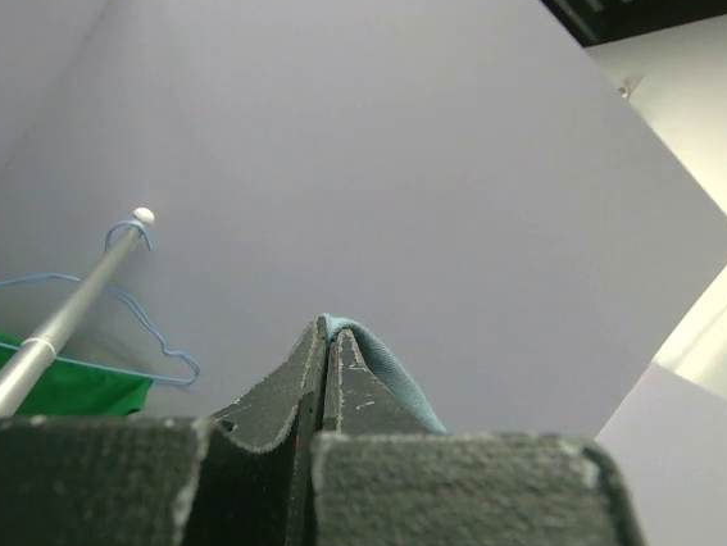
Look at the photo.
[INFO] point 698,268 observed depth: 101.6 centimeters.
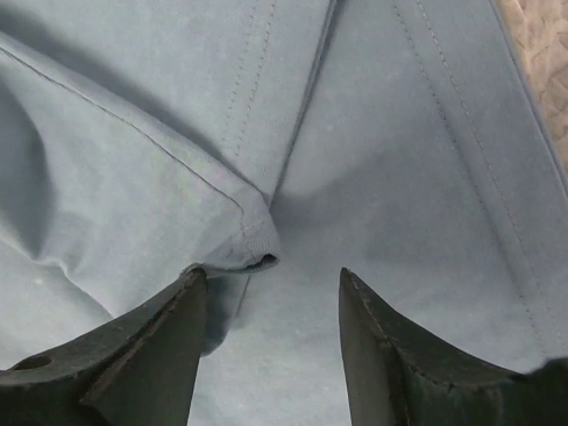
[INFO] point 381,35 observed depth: 14.4 centimeters.
